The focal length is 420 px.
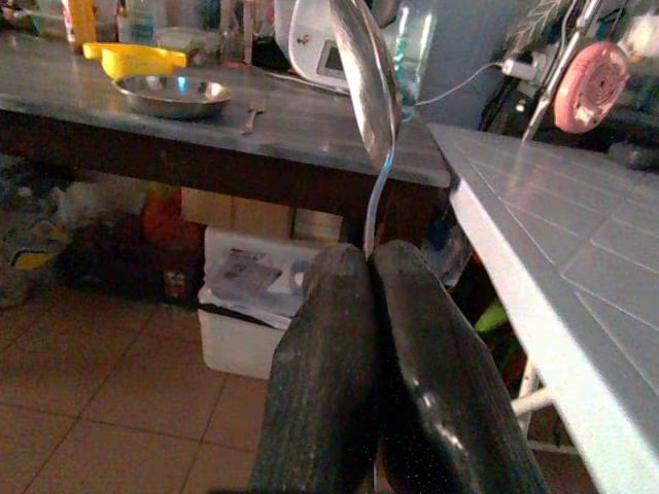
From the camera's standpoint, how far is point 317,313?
6.6 centimetres

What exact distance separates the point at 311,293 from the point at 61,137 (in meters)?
0.62

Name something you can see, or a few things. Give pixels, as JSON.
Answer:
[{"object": "spoon", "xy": [368, 77]}]

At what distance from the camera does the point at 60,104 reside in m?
0.53

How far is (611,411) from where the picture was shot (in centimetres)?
22.0

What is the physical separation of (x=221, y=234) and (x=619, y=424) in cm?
100.2

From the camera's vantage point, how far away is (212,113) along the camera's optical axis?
1.853 ft

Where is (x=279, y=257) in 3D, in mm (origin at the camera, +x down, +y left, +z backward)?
(48, 127, -1082)

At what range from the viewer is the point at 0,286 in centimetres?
110.9

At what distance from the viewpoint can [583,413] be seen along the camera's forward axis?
0.24m

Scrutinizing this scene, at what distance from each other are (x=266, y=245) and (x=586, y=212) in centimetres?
77.1

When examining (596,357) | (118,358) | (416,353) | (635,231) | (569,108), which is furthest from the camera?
(118,358)

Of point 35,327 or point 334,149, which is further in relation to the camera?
point 35,327

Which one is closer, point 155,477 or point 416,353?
point 416,353

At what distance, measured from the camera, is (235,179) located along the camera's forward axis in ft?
1.87

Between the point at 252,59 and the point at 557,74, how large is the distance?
661 mm

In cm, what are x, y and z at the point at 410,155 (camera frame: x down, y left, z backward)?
(-11.3, -11.1, -56.2)

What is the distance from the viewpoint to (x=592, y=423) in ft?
0.76
